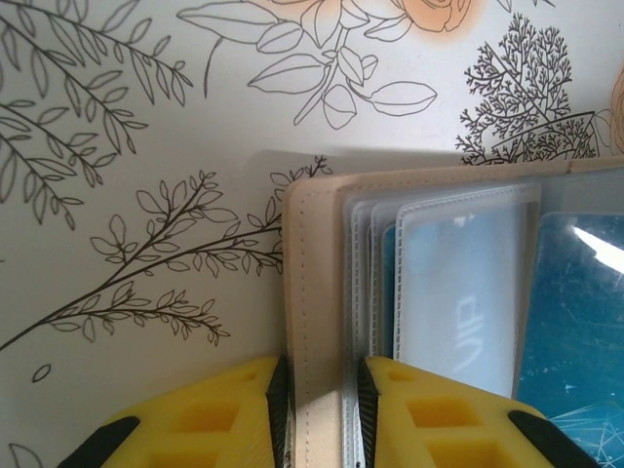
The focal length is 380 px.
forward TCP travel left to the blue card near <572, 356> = 20 millimetres
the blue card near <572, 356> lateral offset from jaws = 78 millimetres to the right
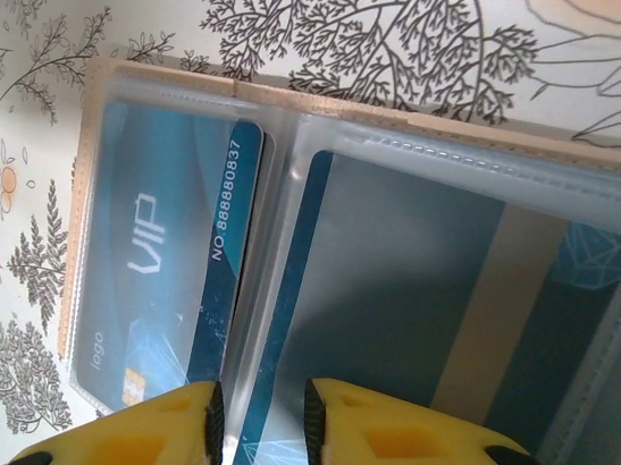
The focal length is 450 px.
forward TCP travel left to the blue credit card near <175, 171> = 37 millimetres
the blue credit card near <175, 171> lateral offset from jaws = 22 millimetres to the left
